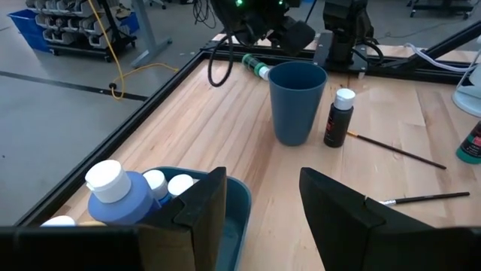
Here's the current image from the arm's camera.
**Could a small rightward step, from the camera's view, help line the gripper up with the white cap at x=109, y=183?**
No

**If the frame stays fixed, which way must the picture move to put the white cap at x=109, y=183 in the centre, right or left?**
Right

